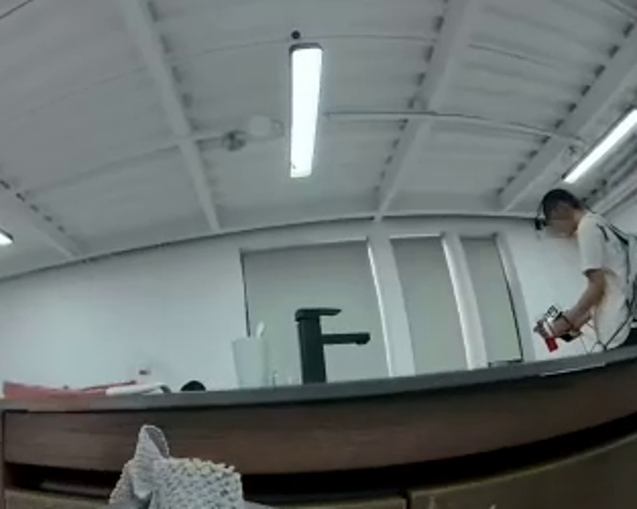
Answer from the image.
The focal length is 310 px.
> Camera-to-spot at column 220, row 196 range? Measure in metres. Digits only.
3.30
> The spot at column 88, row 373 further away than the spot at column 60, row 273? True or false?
False.
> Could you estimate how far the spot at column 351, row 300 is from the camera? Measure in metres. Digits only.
3.66
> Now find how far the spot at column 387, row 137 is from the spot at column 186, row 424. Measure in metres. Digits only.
3.20
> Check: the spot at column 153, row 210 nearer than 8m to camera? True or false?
True.
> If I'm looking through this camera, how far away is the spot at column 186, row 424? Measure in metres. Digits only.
0.19
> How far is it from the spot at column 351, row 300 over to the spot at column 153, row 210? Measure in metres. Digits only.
2.44
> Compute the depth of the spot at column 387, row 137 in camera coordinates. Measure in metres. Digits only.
3.06
